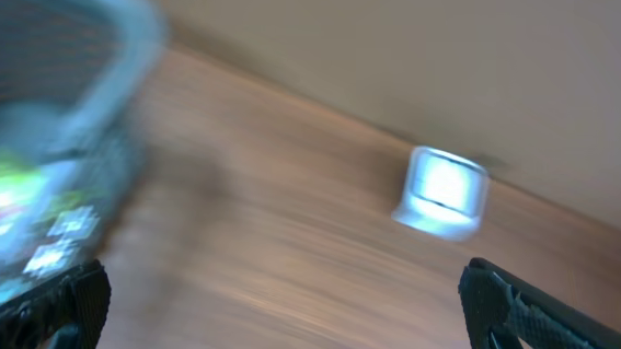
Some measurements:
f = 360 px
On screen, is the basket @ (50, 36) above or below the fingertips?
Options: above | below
above
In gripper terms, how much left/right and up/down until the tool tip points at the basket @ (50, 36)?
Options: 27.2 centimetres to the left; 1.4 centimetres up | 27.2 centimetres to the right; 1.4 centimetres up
27.2 centimetres to the left; 1.4 centimetres up
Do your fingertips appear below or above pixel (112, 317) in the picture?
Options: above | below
above
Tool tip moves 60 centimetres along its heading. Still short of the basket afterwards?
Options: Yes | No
No
